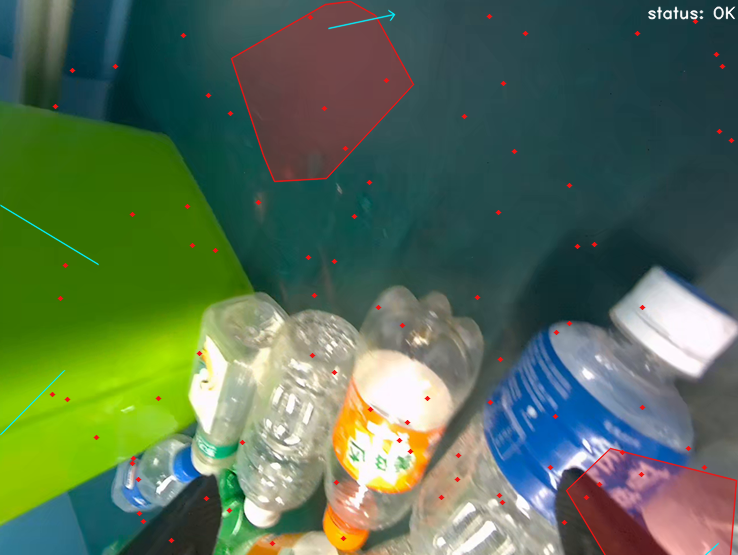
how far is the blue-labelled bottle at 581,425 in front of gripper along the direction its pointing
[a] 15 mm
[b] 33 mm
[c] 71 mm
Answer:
b
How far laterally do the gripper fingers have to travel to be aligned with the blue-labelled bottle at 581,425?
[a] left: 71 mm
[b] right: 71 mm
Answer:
b
